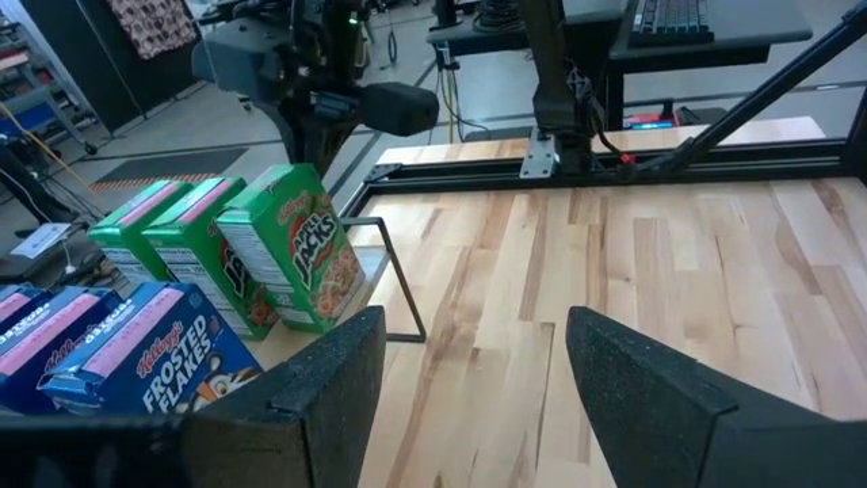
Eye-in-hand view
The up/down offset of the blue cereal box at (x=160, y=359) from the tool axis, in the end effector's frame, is 2.9 inches down.
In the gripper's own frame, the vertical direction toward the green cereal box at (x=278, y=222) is down.
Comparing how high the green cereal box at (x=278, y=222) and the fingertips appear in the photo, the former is higher.
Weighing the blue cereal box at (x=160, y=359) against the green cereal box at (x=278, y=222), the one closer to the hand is the blue cereal box.
